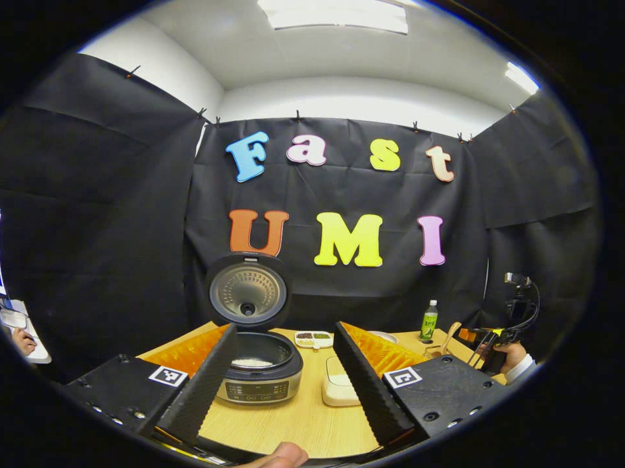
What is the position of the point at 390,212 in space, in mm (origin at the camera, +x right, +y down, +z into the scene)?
(420, -133, 1060)

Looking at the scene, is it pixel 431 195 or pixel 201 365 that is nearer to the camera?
pixel 201 365

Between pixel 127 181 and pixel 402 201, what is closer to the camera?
pixel 127 181

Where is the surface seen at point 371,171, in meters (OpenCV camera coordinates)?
(0.335, -0.398, 1.086)

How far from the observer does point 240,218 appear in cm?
104.2

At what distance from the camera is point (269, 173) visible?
1.082 m

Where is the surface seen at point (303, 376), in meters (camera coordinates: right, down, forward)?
(-0.015, 0.480, 0.482)

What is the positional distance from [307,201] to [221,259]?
708mm

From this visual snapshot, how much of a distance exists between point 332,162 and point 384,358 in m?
1.135

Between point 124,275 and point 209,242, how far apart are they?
0.502 meters

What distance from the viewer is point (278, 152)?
1.094 metres

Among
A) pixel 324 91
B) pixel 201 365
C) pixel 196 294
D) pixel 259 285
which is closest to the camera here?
pixel 201 365

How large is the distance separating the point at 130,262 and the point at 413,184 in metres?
1.531

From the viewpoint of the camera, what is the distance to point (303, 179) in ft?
3.558

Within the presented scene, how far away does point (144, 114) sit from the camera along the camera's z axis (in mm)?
606

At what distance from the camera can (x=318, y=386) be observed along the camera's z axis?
0.425m

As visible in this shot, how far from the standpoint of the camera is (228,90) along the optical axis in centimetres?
160.1

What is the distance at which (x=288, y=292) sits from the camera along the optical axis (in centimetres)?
51.2

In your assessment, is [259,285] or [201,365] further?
[259,285]

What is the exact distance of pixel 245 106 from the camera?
1.540m

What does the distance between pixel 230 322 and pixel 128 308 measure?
26.15 inches

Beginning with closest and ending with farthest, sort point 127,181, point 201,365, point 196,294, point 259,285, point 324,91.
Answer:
point 201,365 < point 259,285 < point 127,181 < point 196,294 < point 324,91

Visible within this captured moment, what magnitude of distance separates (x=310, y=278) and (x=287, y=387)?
0.714 m
